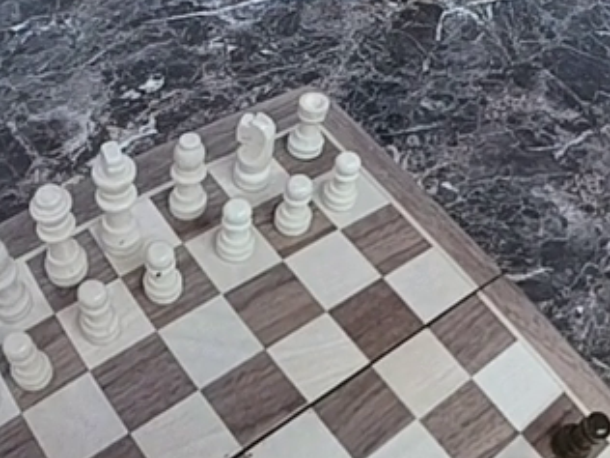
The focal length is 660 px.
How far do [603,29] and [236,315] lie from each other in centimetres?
41.0

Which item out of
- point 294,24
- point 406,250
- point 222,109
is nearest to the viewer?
point 406,250

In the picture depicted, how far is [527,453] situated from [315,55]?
270mm

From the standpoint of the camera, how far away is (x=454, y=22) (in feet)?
1.50

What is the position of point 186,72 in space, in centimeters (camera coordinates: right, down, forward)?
(-7.0, -9.2, 38.1)

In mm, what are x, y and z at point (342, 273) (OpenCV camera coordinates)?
(16, 19, 278)

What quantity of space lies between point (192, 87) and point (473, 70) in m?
0.18

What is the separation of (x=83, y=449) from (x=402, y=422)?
11.9 cm

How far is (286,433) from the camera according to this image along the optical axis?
23.3 cm

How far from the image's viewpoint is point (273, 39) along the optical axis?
0.41 metres

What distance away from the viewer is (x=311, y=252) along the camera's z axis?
0.28 metres

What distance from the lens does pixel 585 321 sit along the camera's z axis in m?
0.31

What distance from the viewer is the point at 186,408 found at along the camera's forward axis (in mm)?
234

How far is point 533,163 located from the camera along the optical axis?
0.38 meters

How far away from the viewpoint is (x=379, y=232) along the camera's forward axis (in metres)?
0.29

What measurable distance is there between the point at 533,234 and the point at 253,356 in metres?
0.18

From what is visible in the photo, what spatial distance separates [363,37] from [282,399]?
0.878ft

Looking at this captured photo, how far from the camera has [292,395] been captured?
0.24 metres

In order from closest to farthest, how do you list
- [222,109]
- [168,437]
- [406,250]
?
[168,437] < [406,250] < [222,109]

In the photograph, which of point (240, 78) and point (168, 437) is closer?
point (168, 437)

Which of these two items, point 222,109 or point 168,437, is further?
point 222,109

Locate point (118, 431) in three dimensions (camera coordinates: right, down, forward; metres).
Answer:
(-0.068, 0.070, 0.225)

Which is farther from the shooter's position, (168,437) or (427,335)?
(427,335)
